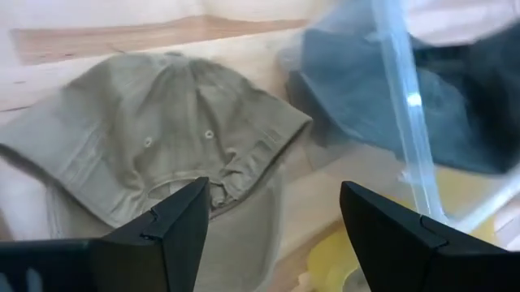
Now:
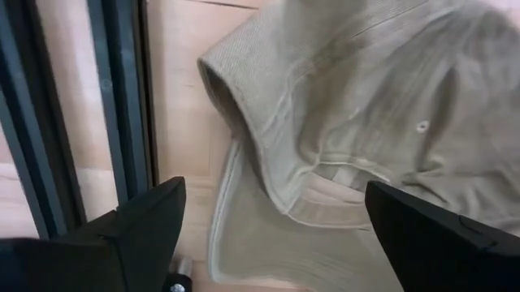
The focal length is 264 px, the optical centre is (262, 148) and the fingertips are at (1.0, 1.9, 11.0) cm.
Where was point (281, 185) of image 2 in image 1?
[113, 211]
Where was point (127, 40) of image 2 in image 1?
out of view
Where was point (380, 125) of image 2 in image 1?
[179, 143]
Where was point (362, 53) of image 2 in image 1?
[123, 105]
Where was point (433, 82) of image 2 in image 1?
[191, 106]
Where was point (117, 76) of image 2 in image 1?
out of view
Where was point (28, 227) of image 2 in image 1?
out of view
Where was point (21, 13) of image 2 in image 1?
out of view
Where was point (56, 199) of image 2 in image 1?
out of view
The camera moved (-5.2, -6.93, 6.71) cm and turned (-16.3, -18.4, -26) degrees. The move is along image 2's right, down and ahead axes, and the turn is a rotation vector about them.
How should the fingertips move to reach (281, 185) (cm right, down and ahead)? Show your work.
Match in image 1: (113, 211)
Lens distortion: small
Corrected for the turn = (113, 211) rotated by (16.3, 18.4, 26) degrees = (213, 88)
Shift in y = 88 - 185 = -97 px
Pixels from centre = 88 - 148 = -60 px
Depth = (focal length · move down - pixels from centre · move ahead) / shift = (264 · (-6.93) - (-60) · 6.71) / (-97) = (-1829.52 - (-402.6)) / (-97) = -1426.92 / (-97) = 14.7 cm
Right of the camera = (x - centre x) · depth / focal length = (281 - 262) · 14.7 / 264 = 1.1 cm
Down from the camera = (y - centre y) · depth / focal length = (185 - 148) · 14.7 / 264 = 2.1 cm
From the fingertips = (right, down, depth) - fingertips = (1.1, 2.1, 14.7) - (1.0, 1.9, 11.0) = (0.1, 0.2, 3.7) cm
Between the fingers? no
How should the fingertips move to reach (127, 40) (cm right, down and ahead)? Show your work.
Match in image 1: out of view, so can't triangulate
Depth by eye ≈ 13.0 cm
Right of the camera = (x - centre x) · depth / focal length = (127 - 262) · 13.0 / 264 = -6.6 cm
Down from the camera = (y - centre y) · depth / focal length = (40 - 148) · 13.0 / 264 = -5.3 cm
From the fingertips = (right, down, depth) - fingertips = (-6.6, -5.3, 13.0) - (1.0, 1.9, 11.0) = (-7.6, -7.2, 2.0) cm
Between the fingers? no
